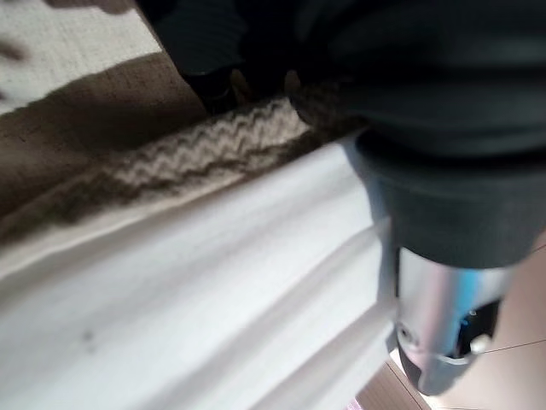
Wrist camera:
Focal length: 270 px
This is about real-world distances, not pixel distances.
How much is the distance from point (527, 160) to point (528, 32)? Reply in plain English.

Around 0.027 metres.

How much is the distance from point (156, 86) to point (46, 223)? Reply in plain English.

Around 0.097 metres.

How much is the distance from point (441, 382) to point (53, 60)? Reply in plain English.

Around 0.228 metres.

Of point (441, 382) and point (479, 219), is the latter farther from the camera? Answer yes or no.

No

Tell me the distance from the viewpoint to point (46, 223). Reply in plain English.

The depth is 0.074 metres.

Depth of point (53, 60) from the viewer? Reply in plain English.

Close to 0.124 metres.

Which object lies further away from the lens, point (527, 160) or point (156, 86)? Reply in plain English.

I'd go with point (156, 86).

Find the distance between point (528, 32) and the camera. Reply in plain English.

Depth: 0.053 metres.

